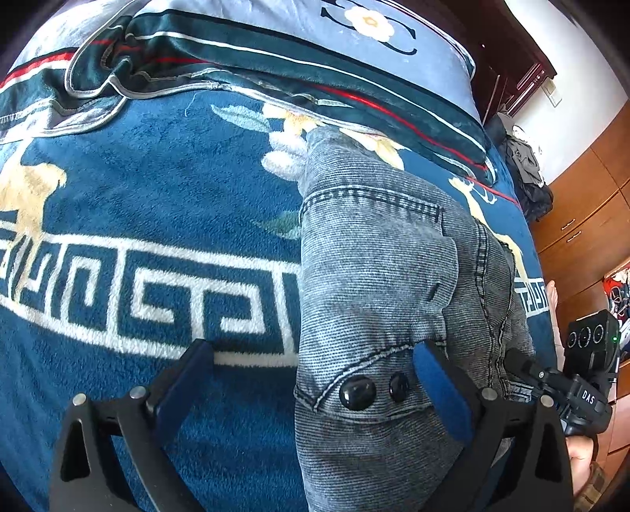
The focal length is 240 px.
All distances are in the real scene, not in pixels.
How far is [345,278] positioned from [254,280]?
0.180 feet

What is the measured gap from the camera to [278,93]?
0.723 feet

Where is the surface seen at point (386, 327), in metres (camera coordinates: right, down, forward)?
(0.033, 0.025, 0.101)

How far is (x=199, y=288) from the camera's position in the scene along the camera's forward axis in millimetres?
120

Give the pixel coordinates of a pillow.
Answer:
(394, 43)

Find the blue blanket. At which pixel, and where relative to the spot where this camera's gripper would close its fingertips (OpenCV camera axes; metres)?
(158, 189), offset (-0.104, -0.090, 0.005)

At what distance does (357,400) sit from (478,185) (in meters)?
0.409

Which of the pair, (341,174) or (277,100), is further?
(277,100)

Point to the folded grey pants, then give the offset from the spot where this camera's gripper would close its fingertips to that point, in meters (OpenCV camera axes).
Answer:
(378,276), offset (0.032, -0.032, -0.021)

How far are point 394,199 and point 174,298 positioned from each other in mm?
129

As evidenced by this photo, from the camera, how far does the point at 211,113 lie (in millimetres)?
184

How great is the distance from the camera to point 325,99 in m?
0.249

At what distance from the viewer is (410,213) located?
126 mm

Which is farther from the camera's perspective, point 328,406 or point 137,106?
point 137,106

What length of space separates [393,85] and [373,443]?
395 mm

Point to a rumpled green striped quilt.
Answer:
(244, 51)

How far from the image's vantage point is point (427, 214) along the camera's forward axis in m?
0.129

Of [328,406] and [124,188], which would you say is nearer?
[328,406]

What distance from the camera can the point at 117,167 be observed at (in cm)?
12.9

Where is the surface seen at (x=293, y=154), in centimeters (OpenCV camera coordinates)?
(-1.5, -10.4, 19.9)

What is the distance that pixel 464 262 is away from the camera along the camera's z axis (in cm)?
13.3
